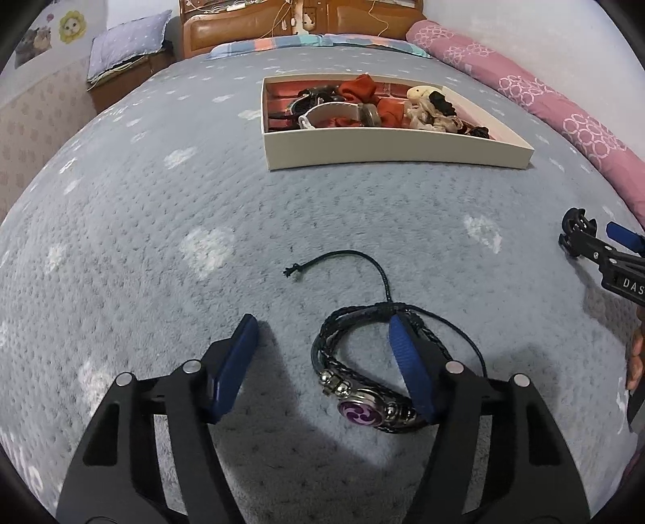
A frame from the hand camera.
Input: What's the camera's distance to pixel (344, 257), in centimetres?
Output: 14.5
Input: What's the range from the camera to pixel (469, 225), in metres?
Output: 0.166
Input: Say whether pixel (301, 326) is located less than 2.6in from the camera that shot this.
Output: nope
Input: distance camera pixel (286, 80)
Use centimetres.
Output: 31.6
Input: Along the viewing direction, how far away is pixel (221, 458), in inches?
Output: 3.0
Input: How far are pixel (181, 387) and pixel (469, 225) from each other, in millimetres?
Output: 200
